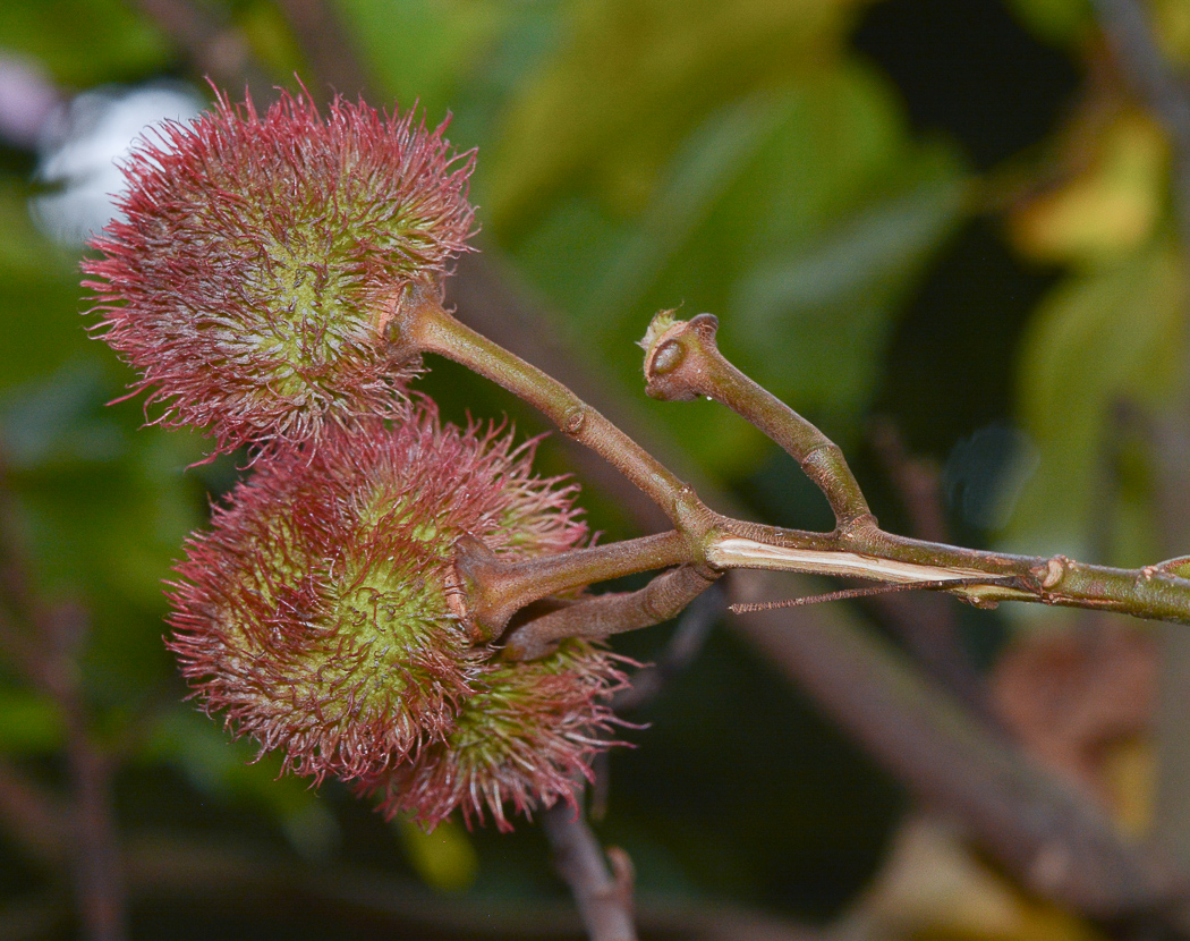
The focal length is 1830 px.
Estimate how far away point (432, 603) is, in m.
0.174
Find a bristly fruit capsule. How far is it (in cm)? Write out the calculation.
Pixel: (358, 588)
Edge pixels: (227, 721), (508, 442)
Size in the image = √((508 - 227)² + (721 - 442)²) = 396 px
True size ≈ 3.8 cm
Distance from the camera = focal length × true size / size in the image = 1830 × 3.8 / 396 = 17.6 cm
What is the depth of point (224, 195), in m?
0.171
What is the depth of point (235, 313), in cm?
17.2
